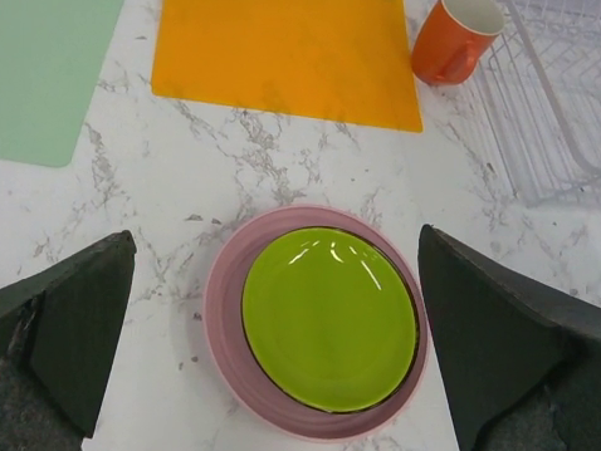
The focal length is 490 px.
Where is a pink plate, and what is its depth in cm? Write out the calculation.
Pixel: (252, 386)
Opposite edges: (277, 209), (353, 436)
Span in pixels = √((353 − 277)² + (436 − 209)²) = 239 px
Physical span ≈ 19.3 cm
Depth = focal length × physical span / span in pixels = 490 × 19.3 / 239 = 39.6 cm
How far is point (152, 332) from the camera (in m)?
0.39
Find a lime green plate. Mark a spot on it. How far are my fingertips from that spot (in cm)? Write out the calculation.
Where the fingertips would meet: pixel (274, 242), depth ≈ 14.9 cm
Lime green plate: pixel (327, 304), depth ≈ 42.3 cm
Ahead = object depth − fingertip depth = 42.3 − 14.9 = 27.4 cm
Right of the fingertips ≈ 4.3 cm
Down from the fingertips ≈ 8.8 cm
Total distance = √(ahead² + right² + down²) = √(27.4² + 4.3² + 8.8²) = 29.1 cm
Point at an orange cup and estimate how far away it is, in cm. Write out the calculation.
Pixel: (464, 21)
Opposite edges: (426, 19), (481, 55)
Span in pixels = √((481 − 426)² + (55 − 19)²) = 66 px
Physical span ≈ 7.6 cm
Depth = focal length × physical span / span in pixels = 490 × 7.6 / 66 = 56.4 cm
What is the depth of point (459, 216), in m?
0.53
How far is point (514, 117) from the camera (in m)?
0.64
